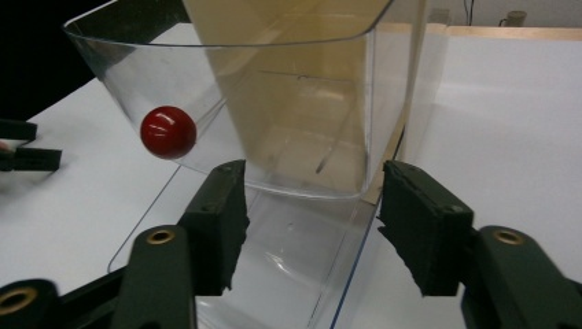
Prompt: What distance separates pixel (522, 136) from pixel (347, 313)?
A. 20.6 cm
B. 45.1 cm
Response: A

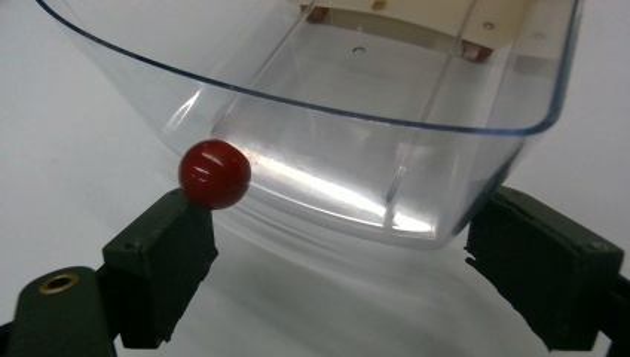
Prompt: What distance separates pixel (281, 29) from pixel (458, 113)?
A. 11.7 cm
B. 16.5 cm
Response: A

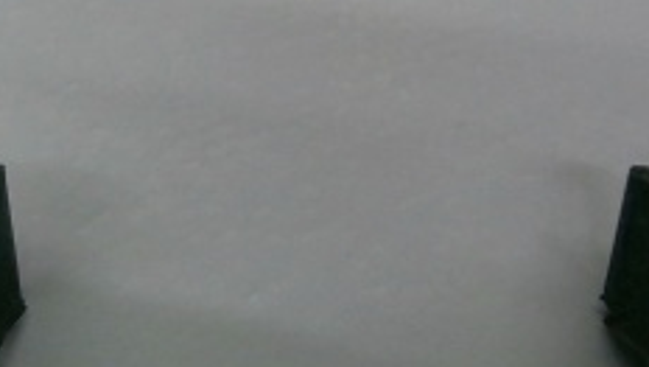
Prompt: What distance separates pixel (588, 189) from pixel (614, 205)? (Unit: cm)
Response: 0.5 cm

